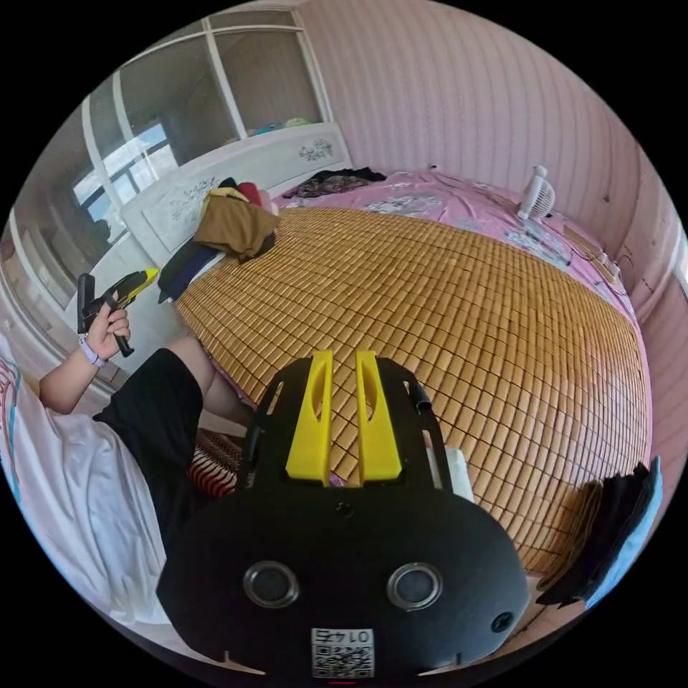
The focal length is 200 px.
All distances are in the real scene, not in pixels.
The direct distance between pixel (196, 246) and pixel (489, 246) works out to 121 cm.
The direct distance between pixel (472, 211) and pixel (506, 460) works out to 106 cm.
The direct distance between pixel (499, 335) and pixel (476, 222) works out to 65 cm.
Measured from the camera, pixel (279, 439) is 7 cm away.
